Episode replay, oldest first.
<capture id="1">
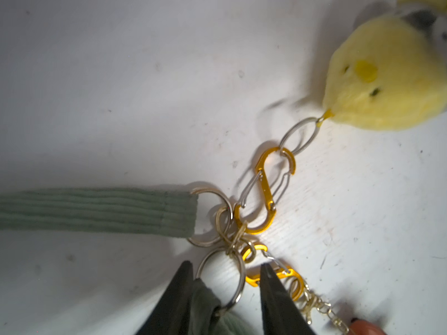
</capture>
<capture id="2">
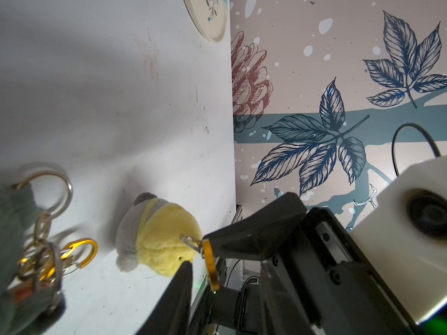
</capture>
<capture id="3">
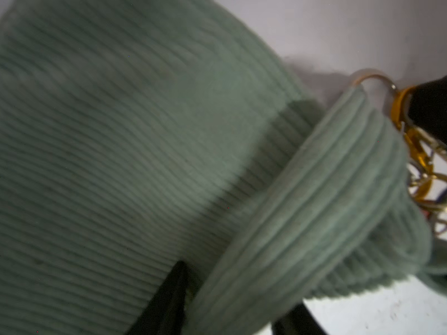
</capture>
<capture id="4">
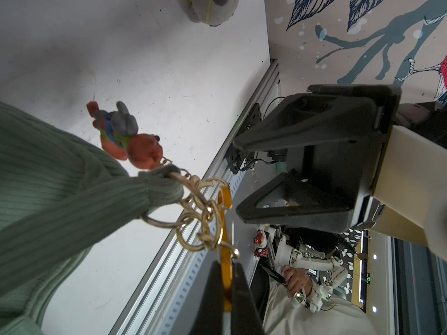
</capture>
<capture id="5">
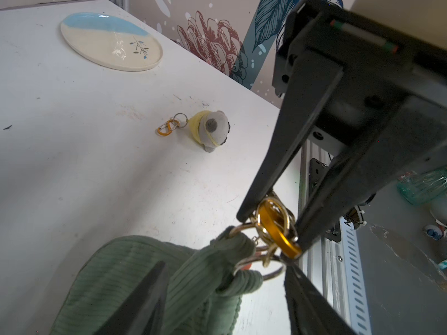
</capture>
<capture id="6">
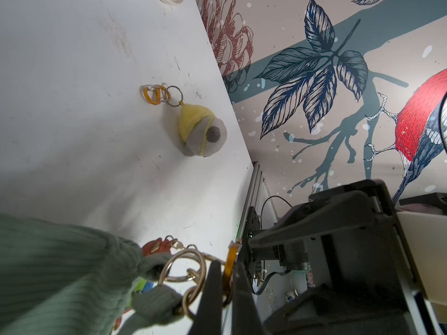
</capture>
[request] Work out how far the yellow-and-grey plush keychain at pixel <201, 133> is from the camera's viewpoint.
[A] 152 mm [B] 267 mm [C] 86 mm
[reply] B
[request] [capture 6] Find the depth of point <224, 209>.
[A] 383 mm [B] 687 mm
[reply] A
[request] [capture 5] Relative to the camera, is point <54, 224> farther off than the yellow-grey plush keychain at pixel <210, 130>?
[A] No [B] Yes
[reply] A
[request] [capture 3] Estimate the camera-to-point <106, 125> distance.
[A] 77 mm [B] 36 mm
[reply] A
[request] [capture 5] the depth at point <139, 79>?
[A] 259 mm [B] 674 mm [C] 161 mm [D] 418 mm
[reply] D
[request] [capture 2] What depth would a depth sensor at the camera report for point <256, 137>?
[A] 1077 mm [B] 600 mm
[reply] B
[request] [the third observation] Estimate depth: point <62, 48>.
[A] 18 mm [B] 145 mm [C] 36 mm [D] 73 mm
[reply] D
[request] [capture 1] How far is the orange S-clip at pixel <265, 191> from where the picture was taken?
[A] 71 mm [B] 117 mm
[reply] B
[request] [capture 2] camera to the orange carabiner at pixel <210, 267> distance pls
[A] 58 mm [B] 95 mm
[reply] B
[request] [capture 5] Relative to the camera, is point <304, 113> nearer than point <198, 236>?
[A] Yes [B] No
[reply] A
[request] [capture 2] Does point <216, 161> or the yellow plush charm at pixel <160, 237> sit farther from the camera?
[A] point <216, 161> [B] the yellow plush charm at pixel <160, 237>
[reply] A
